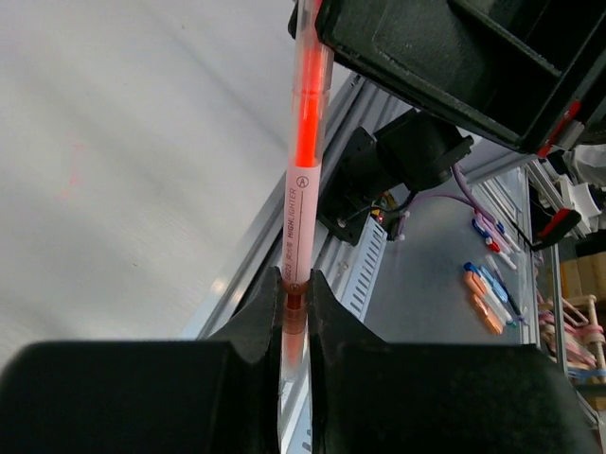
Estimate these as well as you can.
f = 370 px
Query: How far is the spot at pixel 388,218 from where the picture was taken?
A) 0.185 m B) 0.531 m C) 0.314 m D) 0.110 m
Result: B
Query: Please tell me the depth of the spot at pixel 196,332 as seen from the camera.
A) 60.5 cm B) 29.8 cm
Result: B
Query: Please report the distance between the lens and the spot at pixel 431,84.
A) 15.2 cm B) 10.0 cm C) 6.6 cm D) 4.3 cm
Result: B
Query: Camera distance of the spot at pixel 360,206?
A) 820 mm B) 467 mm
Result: B
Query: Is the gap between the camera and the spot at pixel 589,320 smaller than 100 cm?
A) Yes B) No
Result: B
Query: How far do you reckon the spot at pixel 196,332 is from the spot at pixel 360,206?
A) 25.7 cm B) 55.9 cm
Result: A
